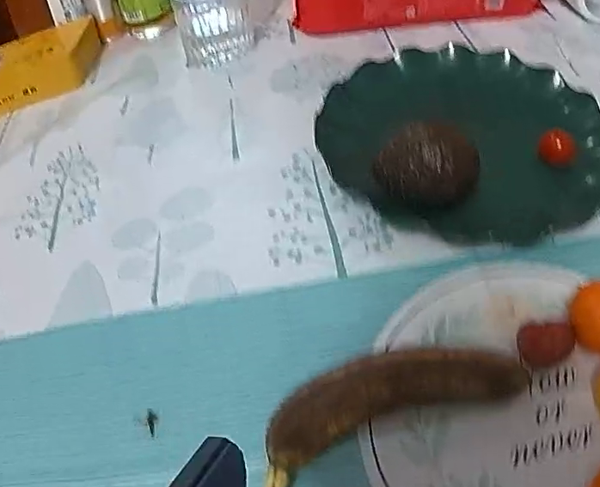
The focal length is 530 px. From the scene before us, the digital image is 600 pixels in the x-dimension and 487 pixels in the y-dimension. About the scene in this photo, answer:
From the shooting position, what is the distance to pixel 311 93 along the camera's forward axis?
18.85 inches

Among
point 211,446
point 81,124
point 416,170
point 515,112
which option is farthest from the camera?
point 81,124

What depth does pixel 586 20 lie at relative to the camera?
0.549 metres

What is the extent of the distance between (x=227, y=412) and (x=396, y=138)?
20.1 centimetres

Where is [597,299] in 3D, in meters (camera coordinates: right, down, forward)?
(0.164, 0.029, 0.259)

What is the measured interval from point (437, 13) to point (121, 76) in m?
0.356

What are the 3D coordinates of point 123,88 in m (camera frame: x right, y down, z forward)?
(-0.197, -0.166, 0.535)

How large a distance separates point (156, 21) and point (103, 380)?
46.0 cm

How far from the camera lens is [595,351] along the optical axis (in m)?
0.261

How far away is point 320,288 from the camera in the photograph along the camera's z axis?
33.7 centimetres

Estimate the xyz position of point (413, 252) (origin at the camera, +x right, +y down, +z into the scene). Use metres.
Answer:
(0.075, 0.006, 0.345)

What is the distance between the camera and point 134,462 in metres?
0.278

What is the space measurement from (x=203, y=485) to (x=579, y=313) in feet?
0.797

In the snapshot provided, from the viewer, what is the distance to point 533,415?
260mm

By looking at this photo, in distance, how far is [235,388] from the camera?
300mm

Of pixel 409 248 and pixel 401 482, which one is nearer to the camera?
pixel 401 482

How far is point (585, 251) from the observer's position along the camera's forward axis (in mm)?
327

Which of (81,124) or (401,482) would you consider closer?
(401,482)

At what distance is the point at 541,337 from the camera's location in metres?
0.262

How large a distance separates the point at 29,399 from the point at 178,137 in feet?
0.827

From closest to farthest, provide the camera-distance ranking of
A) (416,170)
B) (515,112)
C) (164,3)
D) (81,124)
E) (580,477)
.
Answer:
(580,477) → (416,170) → (515,112) → (81,124) → (164,3)

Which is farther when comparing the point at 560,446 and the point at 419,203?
the point at 419,203

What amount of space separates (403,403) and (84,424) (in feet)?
0.645
